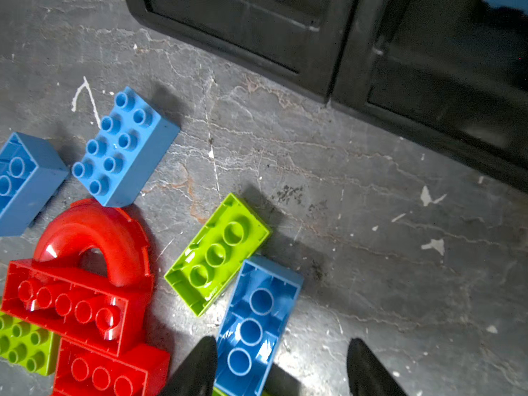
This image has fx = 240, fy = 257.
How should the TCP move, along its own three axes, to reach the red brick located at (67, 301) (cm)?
Using the gripper's own axes, the move from the fingertips to the red brick located at (67, 301) is 13.7 cm left, 2.9 cm down and 5.2 cm forward.
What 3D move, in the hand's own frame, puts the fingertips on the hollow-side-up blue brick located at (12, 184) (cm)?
It's 18.0 cm left, 3.2 cm up and 9.1 cm forward in the gripper's frame.
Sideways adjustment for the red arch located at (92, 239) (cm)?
Maybe 12.1 cm left.
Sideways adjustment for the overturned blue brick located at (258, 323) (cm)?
Maybe 1.1 cm left.
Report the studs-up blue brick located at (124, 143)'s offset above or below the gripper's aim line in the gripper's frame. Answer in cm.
The gripper's vertical error to the studs-up blue brick located at (124, 143), expressed in its own frame, is 5.8 cm up.
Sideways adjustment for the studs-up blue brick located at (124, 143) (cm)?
Maybe 9.3 cm left.
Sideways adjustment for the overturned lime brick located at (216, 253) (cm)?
Maybe 3.8 cm left.
